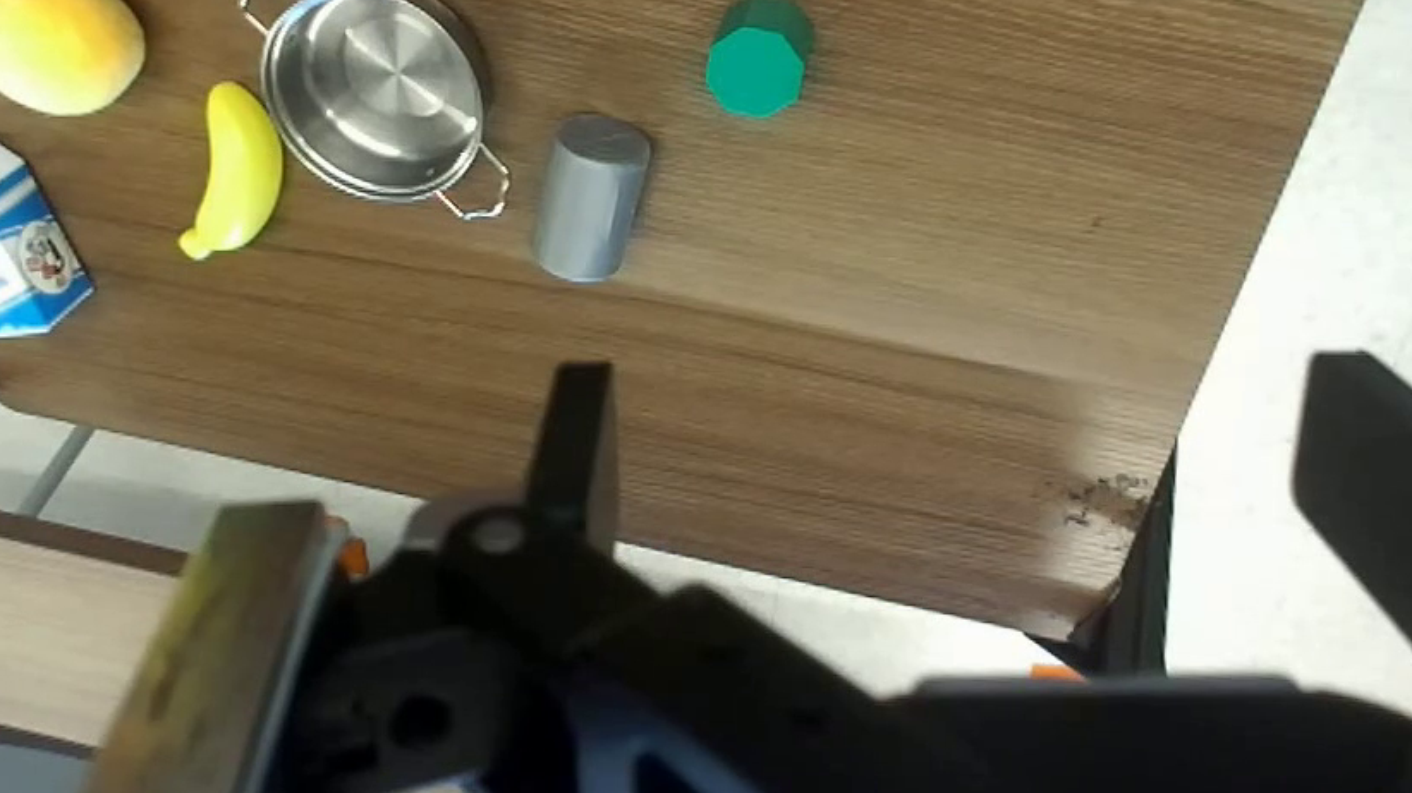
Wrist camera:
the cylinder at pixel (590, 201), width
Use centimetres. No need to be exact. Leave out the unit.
4
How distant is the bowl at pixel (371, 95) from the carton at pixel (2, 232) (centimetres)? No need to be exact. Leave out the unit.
20
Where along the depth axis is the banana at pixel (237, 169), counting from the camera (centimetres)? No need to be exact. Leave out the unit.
58
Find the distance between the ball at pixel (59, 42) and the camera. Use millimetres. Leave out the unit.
543
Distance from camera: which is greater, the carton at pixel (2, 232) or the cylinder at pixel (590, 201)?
carton
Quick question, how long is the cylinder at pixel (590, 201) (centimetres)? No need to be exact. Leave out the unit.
7
